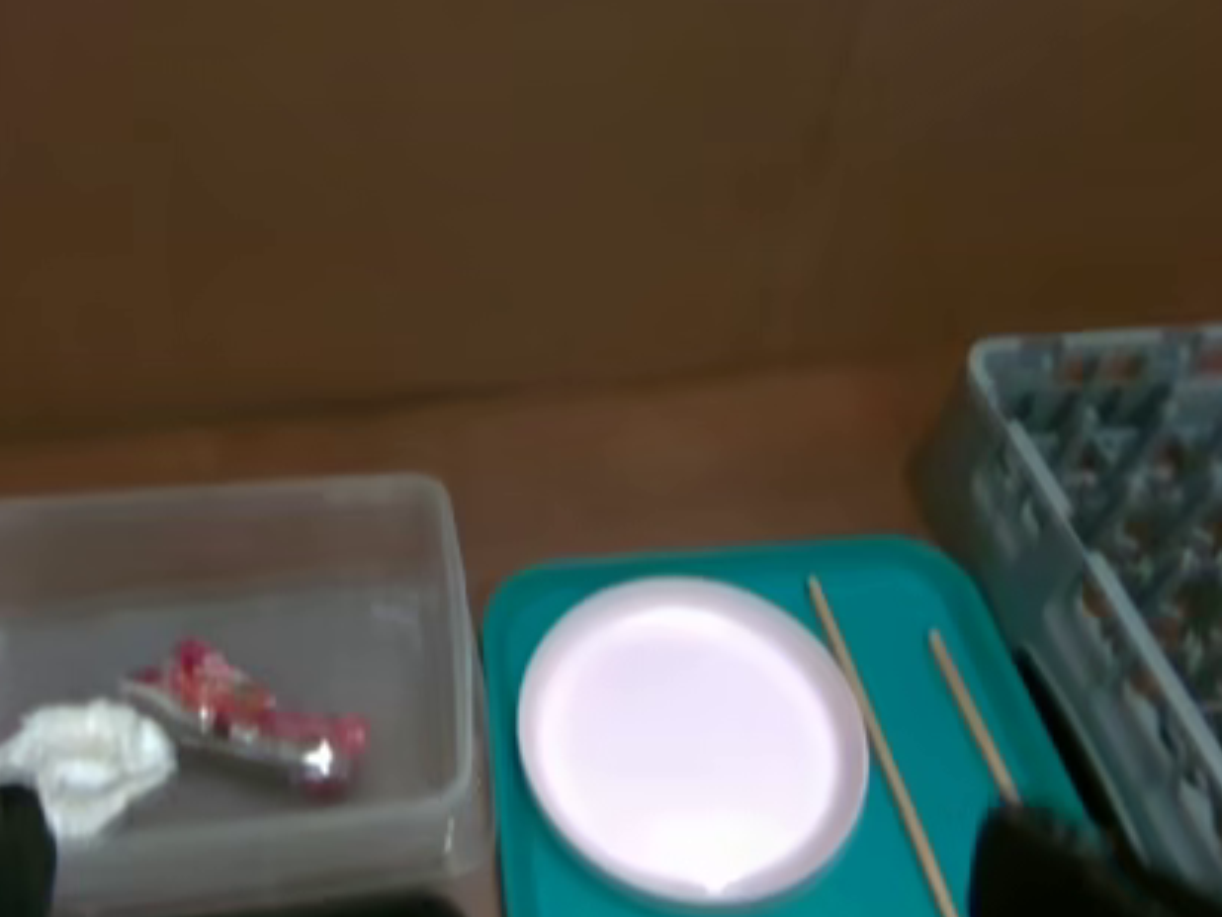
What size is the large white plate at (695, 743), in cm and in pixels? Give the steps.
Actual size: about 18.3 cm
Edges: (520, 741), (864, 741)
Size in the image = 864 - 520 = 344 px
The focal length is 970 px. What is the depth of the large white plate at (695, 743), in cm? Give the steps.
Depth = focal length * actual size / size in the image = 970 * 18.3 / 344 = 51.6 cm
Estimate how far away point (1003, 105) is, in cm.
58.5
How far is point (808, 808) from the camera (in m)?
0.500
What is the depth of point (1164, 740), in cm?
45.7
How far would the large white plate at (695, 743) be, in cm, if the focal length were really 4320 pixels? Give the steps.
Depth = focal length * actual size / size in the image = 4320 * 18.3 / 344 = 229.8 cm
